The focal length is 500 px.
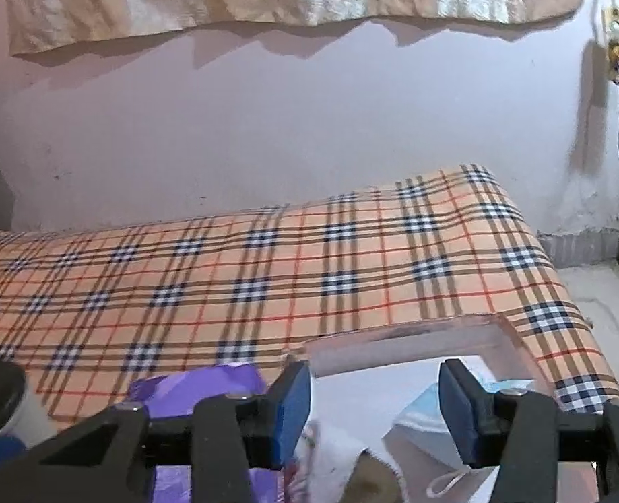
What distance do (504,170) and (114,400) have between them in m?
0.945

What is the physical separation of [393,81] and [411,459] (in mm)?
842

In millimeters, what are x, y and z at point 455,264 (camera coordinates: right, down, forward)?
(151, 14, 508)

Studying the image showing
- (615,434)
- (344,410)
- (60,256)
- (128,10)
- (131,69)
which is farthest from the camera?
(131,69)

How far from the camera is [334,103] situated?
40.60 inches

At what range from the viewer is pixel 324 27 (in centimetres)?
95.1

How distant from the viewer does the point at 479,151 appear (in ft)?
3.443

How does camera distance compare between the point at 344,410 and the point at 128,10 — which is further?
the point at 128,10

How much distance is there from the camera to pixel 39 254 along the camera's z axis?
69.2 centimetres

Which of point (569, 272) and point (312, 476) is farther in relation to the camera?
point (569, 272)

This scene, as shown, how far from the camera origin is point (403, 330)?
16.23 inches

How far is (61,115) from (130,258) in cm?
69.2

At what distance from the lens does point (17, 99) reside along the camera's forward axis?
42.86 inches

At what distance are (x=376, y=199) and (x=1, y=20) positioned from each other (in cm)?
104.7

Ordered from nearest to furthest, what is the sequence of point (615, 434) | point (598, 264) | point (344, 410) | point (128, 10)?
point (615, 434) < point (344, 410) < point (128, 10) < point (598, 264)

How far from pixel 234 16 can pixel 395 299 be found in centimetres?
71.1

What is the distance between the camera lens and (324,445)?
30.5 centimetres

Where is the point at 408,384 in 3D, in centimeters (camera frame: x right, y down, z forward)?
(7.8, 10.6, 38.8)

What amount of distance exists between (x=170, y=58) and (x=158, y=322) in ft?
2.342

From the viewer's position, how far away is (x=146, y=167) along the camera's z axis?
1154 mm

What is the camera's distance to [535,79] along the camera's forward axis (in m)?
0.947

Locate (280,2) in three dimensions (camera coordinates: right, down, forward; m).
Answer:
(-0.068, -0.491, 0.912)

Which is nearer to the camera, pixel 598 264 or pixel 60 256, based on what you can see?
pixel 60 256
